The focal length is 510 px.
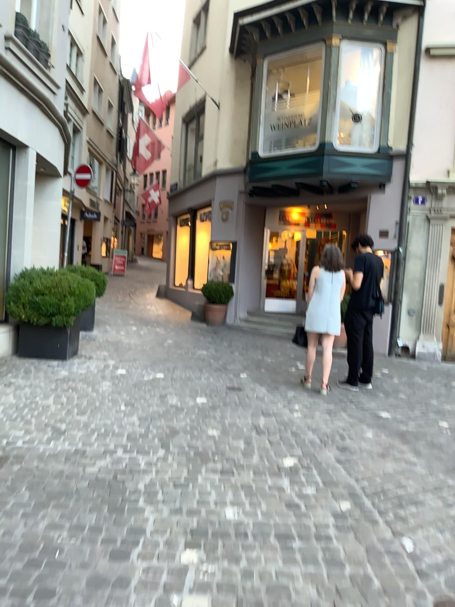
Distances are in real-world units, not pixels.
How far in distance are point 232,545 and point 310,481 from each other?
0.95 m

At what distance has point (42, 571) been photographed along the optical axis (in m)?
2.11

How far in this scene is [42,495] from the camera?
9.03ft

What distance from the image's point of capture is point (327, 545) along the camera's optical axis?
2.48 meters

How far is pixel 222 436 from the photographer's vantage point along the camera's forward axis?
3.94 m

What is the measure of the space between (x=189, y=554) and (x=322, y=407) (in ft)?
9.38

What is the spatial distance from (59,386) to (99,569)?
9.48 feet

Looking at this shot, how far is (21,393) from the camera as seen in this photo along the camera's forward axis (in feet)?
14.8

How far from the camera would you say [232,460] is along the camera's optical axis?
11.4ft

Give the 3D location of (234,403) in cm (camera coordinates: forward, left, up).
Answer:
(486, -8, -101)

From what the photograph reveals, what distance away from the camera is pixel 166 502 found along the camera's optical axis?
2783mm

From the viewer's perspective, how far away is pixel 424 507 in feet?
9.70

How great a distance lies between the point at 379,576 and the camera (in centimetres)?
225

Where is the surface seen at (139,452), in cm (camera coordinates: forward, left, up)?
(347, 59, -107)

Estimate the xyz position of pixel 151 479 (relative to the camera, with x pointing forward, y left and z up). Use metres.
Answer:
(3.07, 0.45, -1.10)
